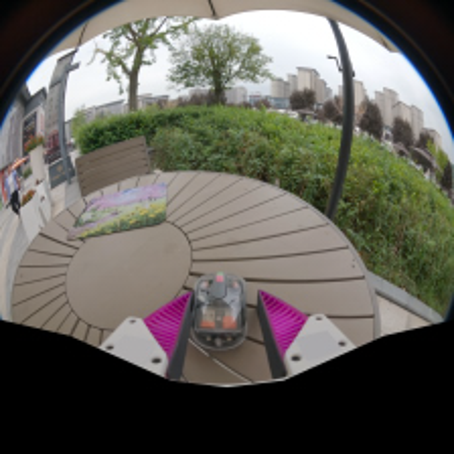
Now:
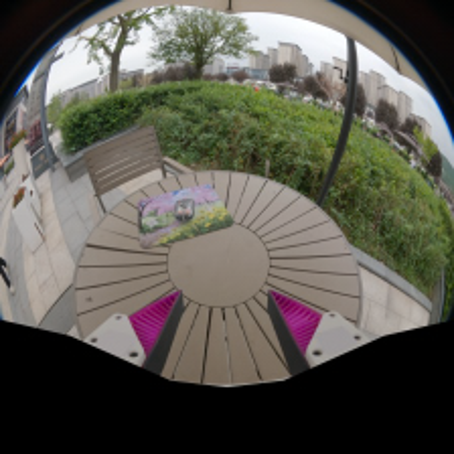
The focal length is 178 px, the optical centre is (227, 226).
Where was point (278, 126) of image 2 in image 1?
[289, 143]
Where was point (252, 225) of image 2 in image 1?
[188, 225]
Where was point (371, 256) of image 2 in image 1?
[392, 283]
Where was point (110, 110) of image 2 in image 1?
[125, 129]
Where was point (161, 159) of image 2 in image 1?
[150, 170]
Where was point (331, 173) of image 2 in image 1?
[339, 175]
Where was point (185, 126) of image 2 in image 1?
[195, 147]
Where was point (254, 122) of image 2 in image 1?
[264, 140]
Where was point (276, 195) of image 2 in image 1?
[246, 193]
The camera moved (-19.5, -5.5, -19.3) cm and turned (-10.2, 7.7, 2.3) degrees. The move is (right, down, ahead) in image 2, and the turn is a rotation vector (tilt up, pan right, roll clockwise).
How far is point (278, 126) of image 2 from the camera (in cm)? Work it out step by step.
Match in image 1: (289, 143)
Lens distortion: too large to triangulate
Estimated depth ≈ 186.0 cm
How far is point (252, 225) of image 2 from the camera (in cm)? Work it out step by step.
Match in image 1: (188, 225)
Lens distortion: small
With the camera's turn undone = (188, 225) rotated by (10.2, -7.7, -2.3) degrees = (160, 194)
Shift in x = 160 - 252 = -92 px
Pixels from centre = 160 - 227 = -67 px
Depth = (focal length × move right - pixels from centre × move ahead) / shift = (178 × (-19.5) - (-67) × (-19.3)) / (-92) = (-3471 - 1293.1) / (-92) = -4764.1 / (-92) = 51.8 cm
